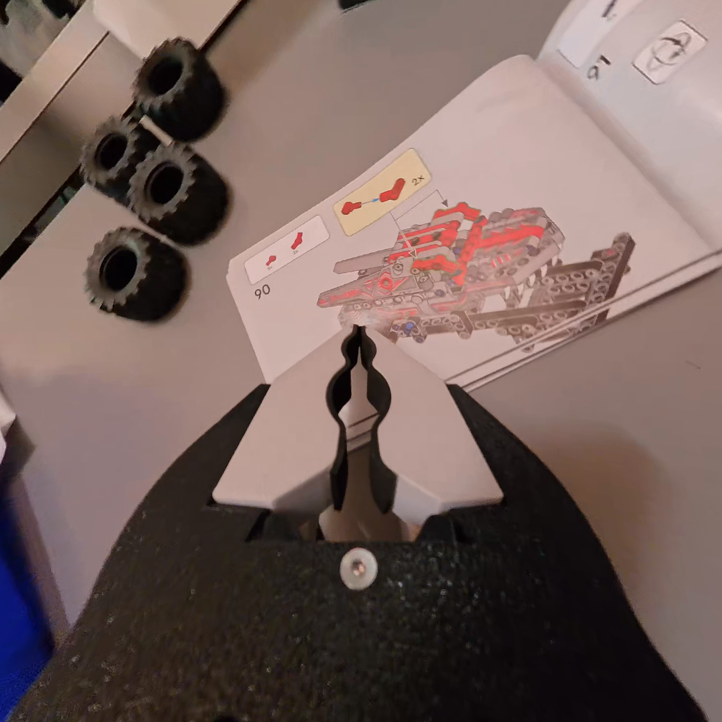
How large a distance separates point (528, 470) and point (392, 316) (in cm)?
9.5

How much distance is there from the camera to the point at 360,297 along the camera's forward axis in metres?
0.156

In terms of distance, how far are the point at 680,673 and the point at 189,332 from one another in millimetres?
262

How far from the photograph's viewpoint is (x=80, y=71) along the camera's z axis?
26.8 centimetres

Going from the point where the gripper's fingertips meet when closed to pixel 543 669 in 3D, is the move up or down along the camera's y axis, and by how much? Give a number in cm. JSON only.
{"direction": "down", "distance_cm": 5.5}

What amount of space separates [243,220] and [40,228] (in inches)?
8.15

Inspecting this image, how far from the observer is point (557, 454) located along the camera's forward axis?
12.4 centimetres

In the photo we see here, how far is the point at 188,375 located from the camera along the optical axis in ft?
0.600

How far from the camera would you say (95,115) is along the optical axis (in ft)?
0.824

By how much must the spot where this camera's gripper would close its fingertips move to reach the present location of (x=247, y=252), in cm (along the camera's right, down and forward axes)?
(-6.9, -5.2, 3.2)

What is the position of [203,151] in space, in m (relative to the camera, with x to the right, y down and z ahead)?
(-0.109, -0.145, 0.209)

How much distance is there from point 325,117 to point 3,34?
10.577 feet

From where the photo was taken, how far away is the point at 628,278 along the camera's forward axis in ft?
0.400

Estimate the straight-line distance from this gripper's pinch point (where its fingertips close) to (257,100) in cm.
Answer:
18.2

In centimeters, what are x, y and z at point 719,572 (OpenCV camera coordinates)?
(12.4, 7.3, 10.5)

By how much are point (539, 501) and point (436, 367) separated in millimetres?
80

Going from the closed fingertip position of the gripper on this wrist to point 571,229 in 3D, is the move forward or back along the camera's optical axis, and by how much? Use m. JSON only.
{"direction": "back", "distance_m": 0.021}

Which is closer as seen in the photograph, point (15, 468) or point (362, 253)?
point (362, 253)

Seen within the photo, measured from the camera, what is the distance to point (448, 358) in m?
0.138

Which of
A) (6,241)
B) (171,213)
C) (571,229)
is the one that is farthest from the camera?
(6,241)

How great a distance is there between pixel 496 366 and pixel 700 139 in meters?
0.121

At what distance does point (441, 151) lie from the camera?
15.7cm

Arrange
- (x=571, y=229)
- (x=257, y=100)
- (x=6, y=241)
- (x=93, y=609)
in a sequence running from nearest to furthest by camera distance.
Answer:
(x=93, y=609) → (x=571, y=229) → (x=257, y=100) → (x=6, y=241)

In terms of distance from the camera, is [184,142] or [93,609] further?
[184,142]

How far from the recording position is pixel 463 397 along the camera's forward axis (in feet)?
0.302

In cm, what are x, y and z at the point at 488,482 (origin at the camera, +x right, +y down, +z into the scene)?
(2.9, 2.7, 6.8)

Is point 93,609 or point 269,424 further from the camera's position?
point 269,424
